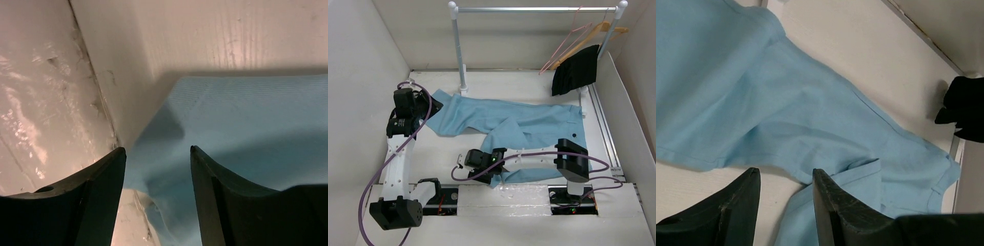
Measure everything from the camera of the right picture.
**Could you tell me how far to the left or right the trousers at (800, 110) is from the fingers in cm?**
right: 1.5 centimeters

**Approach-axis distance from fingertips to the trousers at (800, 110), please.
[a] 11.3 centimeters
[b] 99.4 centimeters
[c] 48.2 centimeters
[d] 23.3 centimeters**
d

